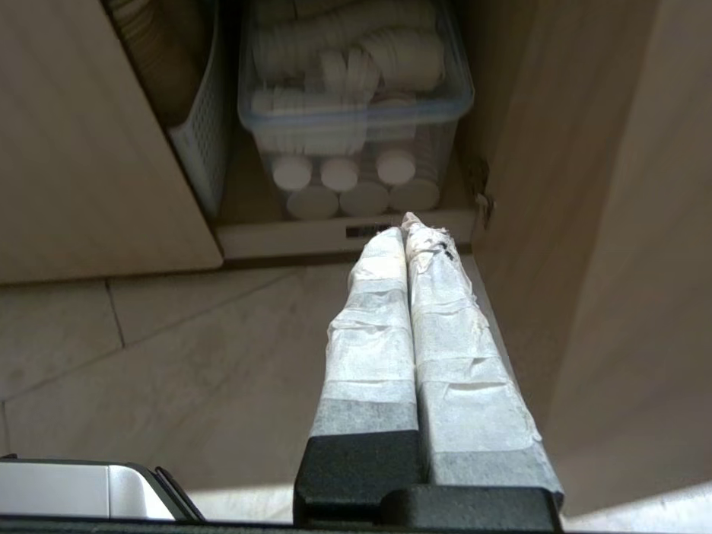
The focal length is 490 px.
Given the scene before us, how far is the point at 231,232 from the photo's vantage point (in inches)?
30.12

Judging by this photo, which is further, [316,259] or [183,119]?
[316,259]

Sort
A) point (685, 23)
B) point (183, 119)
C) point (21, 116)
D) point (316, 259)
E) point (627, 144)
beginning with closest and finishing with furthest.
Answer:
point (685, 23), point (627, 144), point (21, 116), point (183, 119), point (316, 259)

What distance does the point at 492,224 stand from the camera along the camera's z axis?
68.2 cm

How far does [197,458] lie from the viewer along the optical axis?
68.6 centimetres

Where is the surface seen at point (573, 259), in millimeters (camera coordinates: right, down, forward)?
(212, -8, 471)

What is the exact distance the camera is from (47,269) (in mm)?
768

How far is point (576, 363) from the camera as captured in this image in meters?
0.496

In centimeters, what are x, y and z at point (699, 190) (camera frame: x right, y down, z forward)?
(21.4, -4.8, 29.7)

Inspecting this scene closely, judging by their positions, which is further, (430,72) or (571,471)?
(430,72)

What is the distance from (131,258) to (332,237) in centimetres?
31.2

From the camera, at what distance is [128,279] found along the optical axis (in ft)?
2.787

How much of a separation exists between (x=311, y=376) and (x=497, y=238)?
0.342m

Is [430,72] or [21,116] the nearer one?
[21,116]

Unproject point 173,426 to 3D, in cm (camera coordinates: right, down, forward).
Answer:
(-26.6, 23.2, 71.3)

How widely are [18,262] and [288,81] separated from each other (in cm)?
49.3

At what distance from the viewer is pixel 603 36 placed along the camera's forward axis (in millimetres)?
367

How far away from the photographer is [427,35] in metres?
0.711

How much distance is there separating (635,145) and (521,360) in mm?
368

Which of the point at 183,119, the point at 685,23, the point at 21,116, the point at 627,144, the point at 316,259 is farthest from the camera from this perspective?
the point at 316,259

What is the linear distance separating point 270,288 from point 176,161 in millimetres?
300

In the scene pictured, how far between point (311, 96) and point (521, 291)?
1.225 feet

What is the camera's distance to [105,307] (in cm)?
82.2
